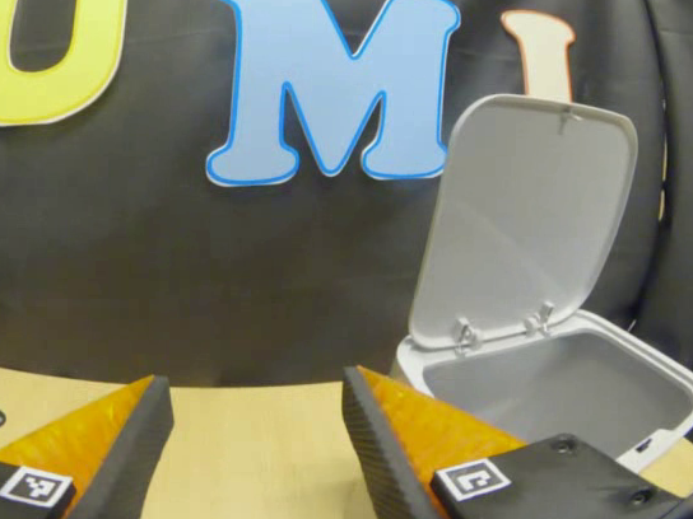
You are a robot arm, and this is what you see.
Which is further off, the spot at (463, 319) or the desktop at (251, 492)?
The desktop at (251, 492).
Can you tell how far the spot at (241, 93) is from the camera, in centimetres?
About 42.3 centimetres.
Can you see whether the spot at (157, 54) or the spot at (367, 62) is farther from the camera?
The spot at (367, 62).
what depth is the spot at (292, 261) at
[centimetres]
About 52.4 centimetres.
